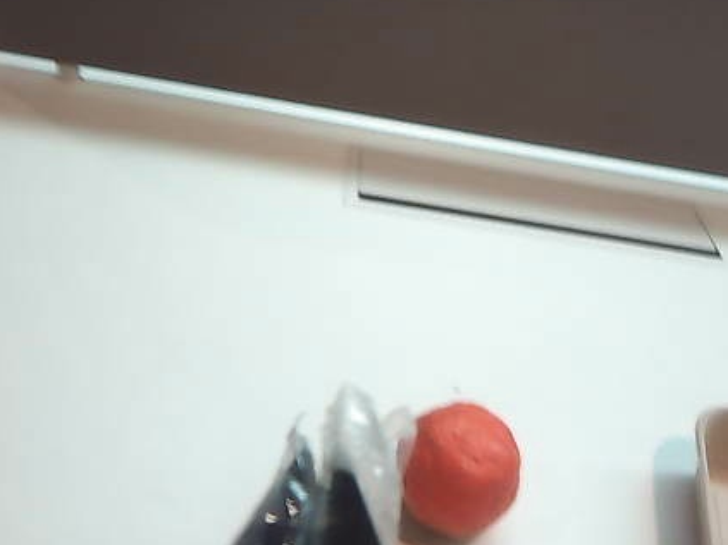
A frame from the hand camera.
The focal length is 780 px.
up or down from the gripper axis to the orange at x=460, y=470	down
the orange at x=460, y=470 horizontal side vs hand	right
